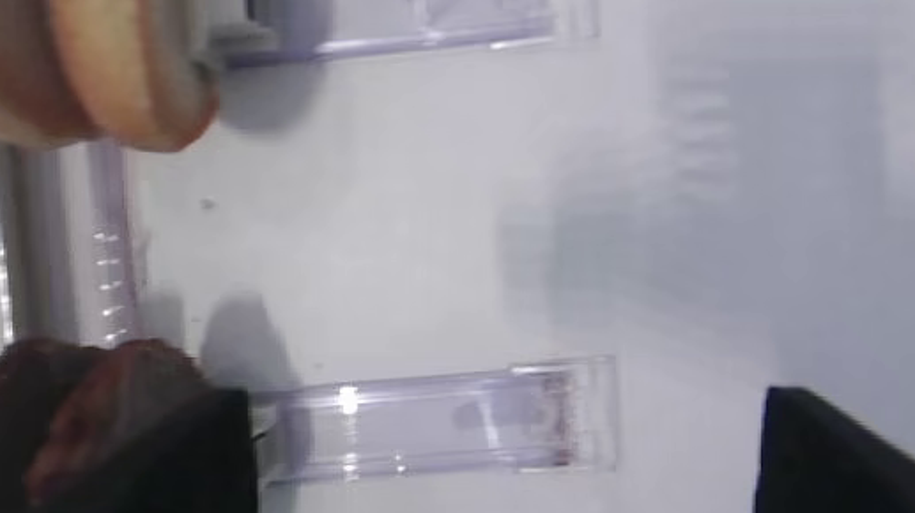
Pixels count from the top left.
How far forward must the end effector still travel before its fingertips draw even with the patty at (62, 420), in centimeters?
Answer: Roughly 9.5 centimeters ahead of the tips.
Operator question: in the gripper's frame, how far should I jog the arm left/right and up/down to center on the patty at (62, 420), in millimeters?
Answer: Move 117 millimeters to the left and 54 millimeters down.
